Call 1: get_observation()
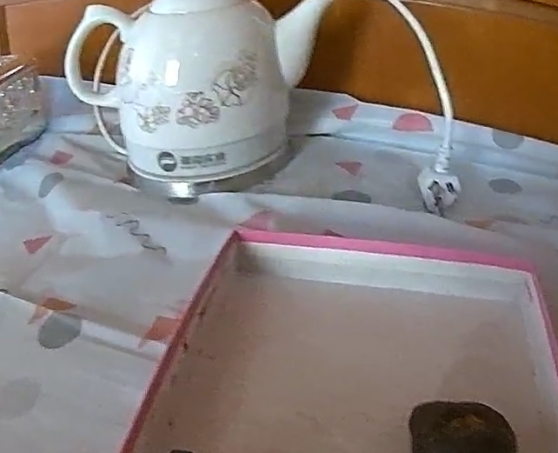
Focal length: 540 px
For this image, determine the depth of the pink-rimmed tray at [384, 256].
about 0.311 meters

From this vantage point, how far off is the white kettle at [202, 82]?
about 0.387 meters

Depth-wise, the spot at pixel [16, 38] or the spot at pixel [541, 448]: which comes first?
the spot at pixel [541, 448]

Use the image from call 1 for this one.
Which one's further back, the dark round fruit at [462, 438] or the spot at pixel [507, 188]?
the spot at pixel [507, 188]

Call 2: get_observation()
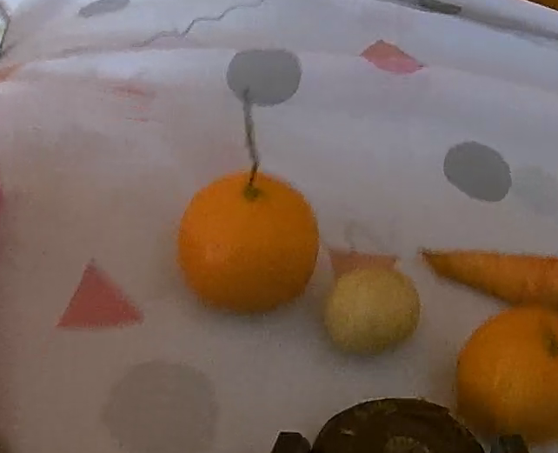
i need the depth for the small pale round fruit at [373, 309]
about 0.138 meters

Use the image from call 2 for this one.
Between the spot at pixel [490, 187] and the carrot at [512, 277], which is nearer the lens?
the carrot at [512, 277]

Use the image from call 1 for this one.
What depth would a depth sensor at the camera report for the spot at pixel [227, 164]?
about 0.427 meters

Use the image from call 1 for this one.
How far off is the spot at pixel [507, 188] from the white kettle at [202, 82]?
about 0.269 meters

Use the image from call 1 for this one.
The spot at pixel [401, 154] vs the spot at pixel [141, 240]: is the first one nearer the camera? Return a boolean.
false

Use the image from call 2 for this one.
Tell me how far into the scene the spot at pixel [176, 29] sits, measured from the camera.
about 0.264 meters

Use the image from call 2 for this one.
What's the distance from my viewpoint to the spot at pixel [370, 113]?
about 0.221 meters

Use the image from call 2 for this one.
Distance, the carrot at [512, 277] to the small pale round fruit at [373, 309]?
about 0.057 meters

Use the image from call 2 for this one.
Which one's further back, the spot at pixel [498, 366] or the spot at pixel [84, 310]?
the spot at pixel [84, 310]

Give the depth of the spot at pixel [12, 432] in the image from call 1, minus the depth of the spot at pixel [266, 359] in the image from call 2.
0.095 meters

